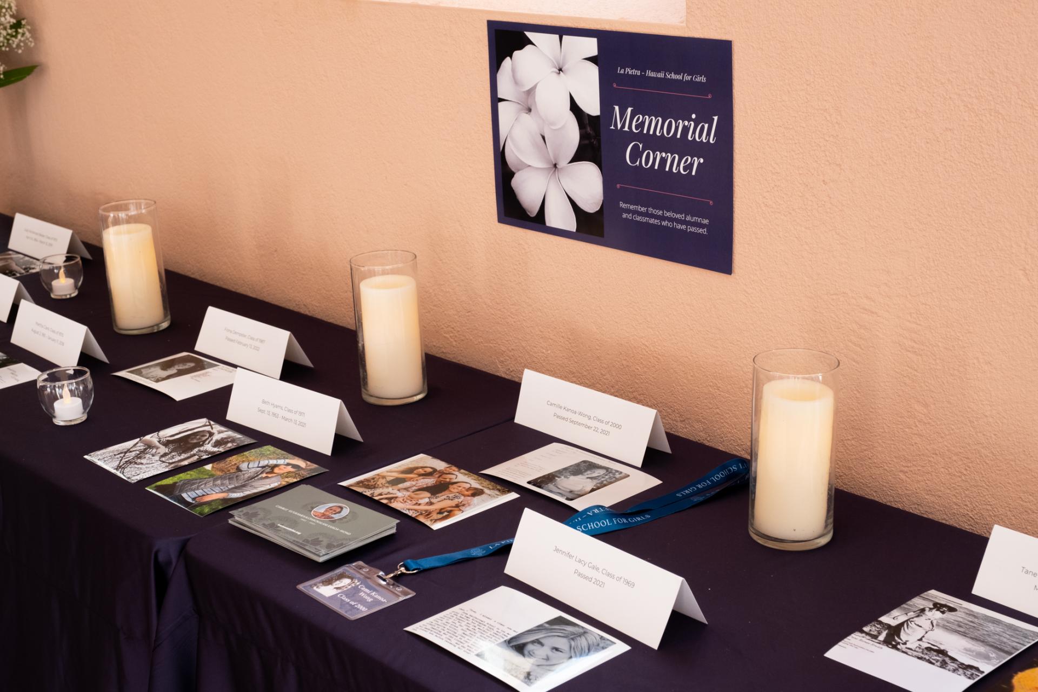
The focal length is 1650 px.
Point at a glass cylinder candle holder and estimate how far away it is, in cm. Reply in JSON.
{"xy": [793, 448], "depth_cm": 158.5}
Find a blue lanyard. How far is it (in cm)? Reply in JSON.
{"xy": [607, 517], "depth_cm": 168.1}
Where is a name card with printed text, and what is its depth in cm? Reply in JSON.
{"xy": [598, 578], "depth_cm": 153.0}
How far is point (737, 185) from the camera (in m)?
1.760
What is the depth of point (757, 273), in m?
1.773
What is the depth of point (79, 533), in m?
1.782
